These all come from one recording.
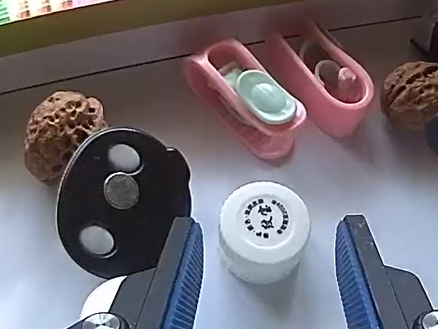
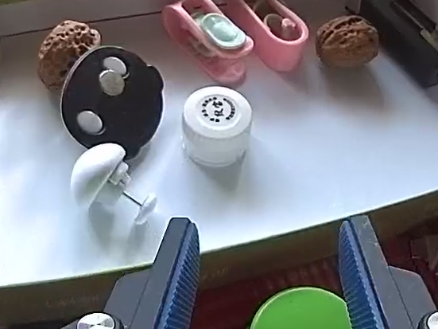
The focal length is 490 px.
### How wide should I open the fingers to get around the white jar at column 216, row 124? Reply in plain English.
The width of the white jar at column 216, row 124 is 1.0 inches.

